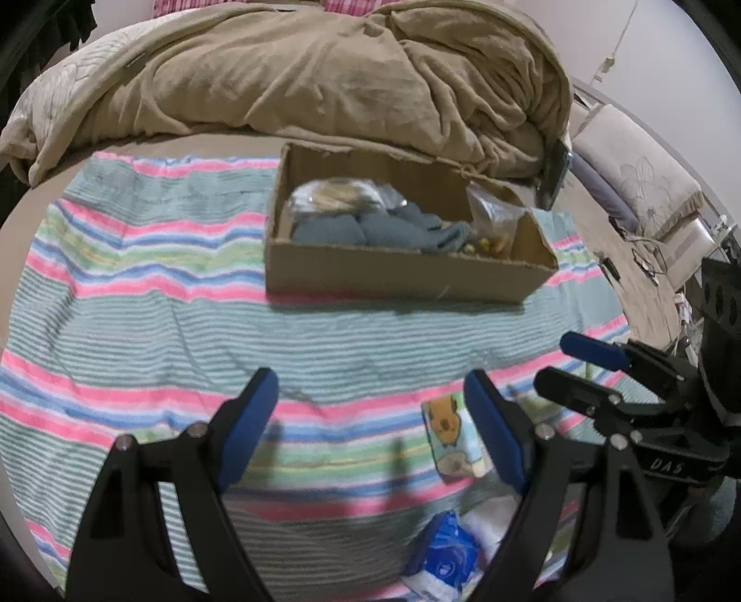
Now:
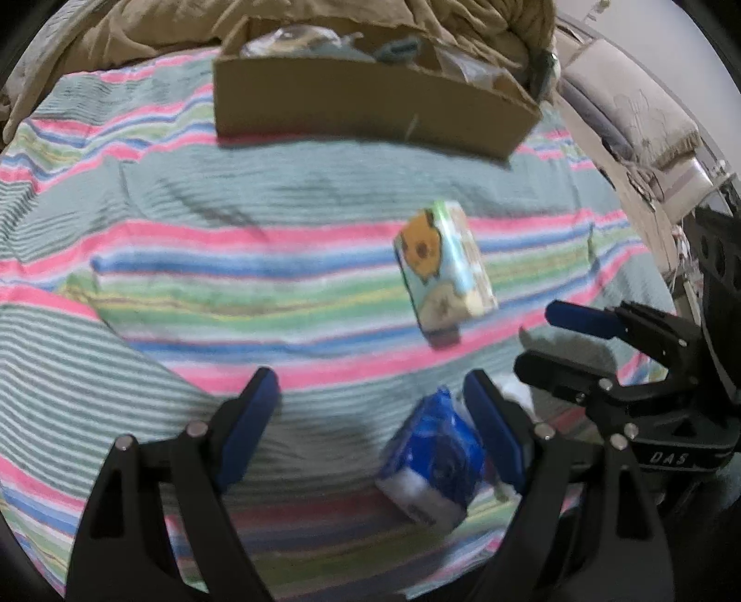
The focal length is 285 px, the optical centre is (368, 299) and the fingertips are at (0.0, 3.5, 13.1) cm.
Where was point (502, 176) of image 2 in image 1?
[516, 324]
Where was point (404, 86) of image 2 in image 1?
[441, 267]
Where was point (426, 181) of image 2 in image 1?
[452, 352]
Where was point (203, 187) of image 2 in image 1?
[263, 361]
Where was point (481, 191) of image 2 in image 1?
[496, 352]
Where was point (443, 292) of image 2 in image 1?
[457, 457]
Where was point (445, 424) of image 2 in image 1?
[451, 538]
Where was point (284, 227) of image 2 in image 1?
[338, 405]
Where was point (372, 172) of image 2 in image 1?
[408, 349]
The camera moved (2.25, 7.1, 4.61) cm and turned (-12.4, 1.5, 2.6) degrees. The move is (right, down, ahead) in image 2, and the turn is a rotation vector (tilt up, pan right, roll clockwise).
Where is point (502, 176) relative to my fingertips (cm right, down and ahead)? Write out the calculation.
Match in image 1: (516, 324)
Lens distortion: too large to triangulate
Depth ≈ 21.5 cm
Right of the camera ≈ 11.9 cm
Down from the camera ≈ -10.9 cm
From the fingertips = (right, down, depth) − fingertips = (11.9, -10.9, 21.5) − (0.0, 3.5, 13.1) = (11.9, -14.4, 8.4) cm
Is that point where the fingertips would close? no
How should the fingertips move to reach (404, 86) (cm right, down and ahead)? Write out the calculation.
Match in image 1: (441, 267)
Lens distortion: too large to triangulate
Depth ≈ 14.5 cm
Right of the camera ≈ 2.3 cm
Down from the camera ≈ -13.8 cm
From the fingertips = (right, down, depth) − fingertips = (2.3, -13.8, 14.5) − (0.0, 3.5, 13.1) = (2.3, -17.3, 1.4) cm
Is that point where the fingertips would close? no
